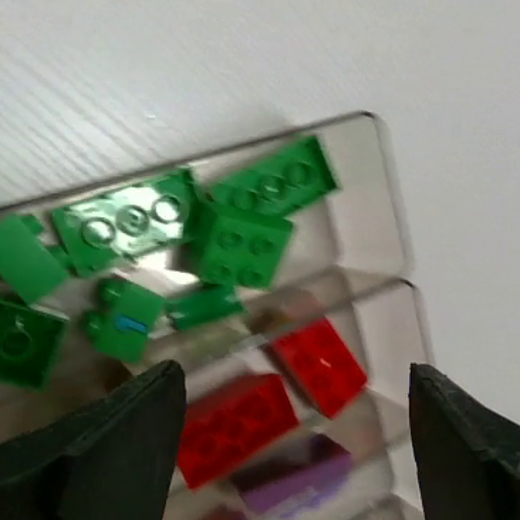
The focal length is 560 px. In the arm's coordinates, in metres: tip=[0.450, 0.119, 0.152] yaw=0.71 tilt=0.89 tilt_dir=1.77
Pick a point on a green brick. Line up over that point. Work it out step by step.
Green brick: at (14, 348)
Spot straight below the gripper: (160, 313)
Error right in the image ≈ -0.062 m
Error up in the image ≈ -0.008 m
Image right, in the arm's axes = (cos(yaw), sin(yaw)) = (cos(0.71), sin(0.71)) = (0.758, 0.652)
Image up, in the arm's axes = (-sin(yaw), cos(yaw)) = (-0.652, 0.758)
Move = error right × image right + error up × image up = -0.062 × (0.758, 0.652) + (-0.008) × (-0.652, 0.758) = (-0.042, -0.046) m
New position = tip + move = (0.450, 0.119) + (-0.042, -0.046) = (0.408, 0.073) m
Length of the move = √((-0.042)² + (-0.046)²) = 0.062 m
Lined up before moving (within 0.02 m)? 0.062 ≥ 0.02, so no
